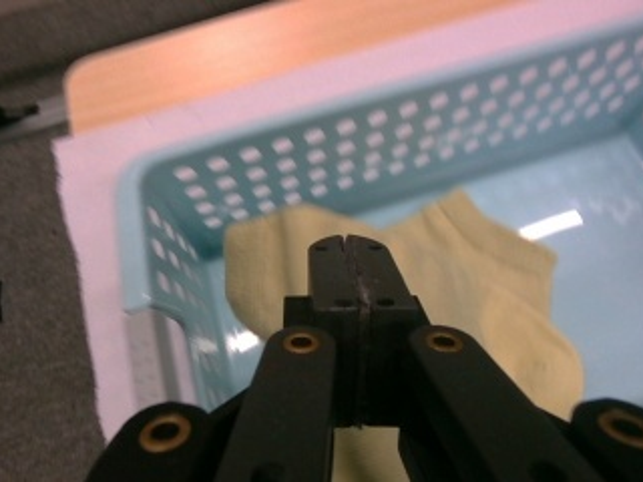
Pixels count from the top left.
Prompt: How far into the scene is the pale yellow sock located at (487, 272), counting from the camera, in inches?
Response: 9.4 in

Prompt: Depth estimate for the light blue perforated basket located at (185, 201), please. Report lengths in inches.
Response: 8.3 in

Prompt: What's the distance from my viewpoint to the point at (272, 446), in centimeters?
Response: 5.2 cm

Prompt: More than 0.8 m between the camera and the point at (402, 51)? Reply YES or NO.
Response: NO

